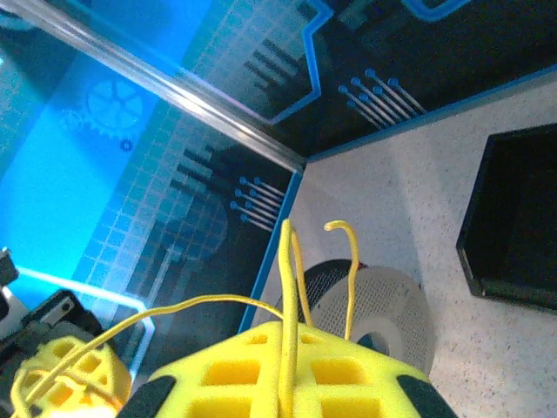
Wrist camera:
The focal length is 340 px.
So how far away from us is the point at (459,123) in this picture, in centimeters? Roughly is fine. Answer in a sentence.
The camera is 54 cm from the point at (459,123).
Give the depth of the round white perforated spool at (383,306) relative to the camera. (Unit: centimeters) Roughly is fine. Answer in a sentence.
It's roughly 38 cm from the lens.
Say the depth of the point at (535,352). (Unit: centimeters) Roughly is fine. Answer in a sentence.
The camera is 34 cm from the point at (535,352).
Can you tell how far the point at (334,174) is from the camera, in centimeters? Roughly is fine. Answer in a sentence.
It's roughly 80 cm from the lens.
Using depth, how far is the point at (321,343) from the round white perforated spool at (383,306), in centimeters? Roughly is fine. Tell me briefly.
33 cm
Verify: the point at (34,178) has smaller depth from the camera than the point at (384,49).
No
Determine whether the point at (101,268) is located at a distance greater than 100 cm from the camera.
No
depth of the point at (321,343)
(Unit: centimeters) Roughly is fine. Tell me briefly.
About 8 cm from the camera.
